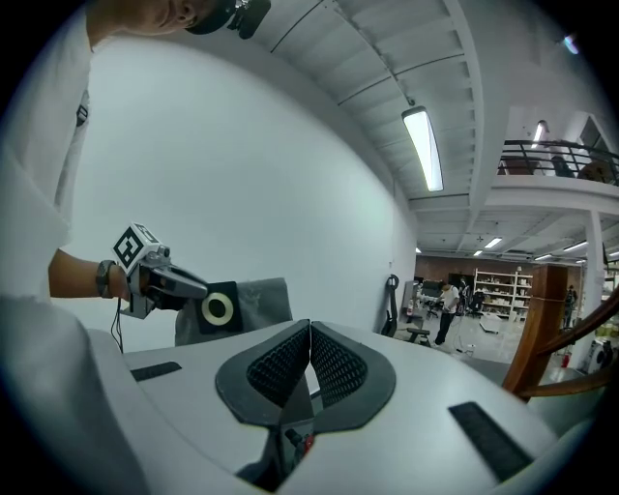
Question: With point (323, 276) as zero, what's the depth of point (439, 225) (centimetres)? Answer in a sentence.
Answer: How much farther point (439, 225) is than point (323, 276) from the camera: 221.9 cm.

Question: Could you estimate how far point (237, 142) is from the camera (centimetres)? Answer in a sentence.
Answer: The image puts point (237, 142) at a depth of 52.2 cm.

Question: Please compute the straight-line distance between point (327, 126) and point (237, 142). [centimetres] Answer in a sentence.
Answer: The distance of point (327, 126) from point (237, 142) is about 72.1 cm.

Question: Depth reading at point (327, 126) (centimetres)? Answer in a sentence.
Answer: Measured from the camera, point (327, 126) is 89.0 cm away.

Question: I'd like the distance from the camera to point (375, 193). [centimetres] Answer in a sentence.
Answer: The image puts point (375, 193) at a depth of 138.6 cm.

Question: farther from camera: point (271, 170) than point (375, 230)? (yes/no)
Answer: no

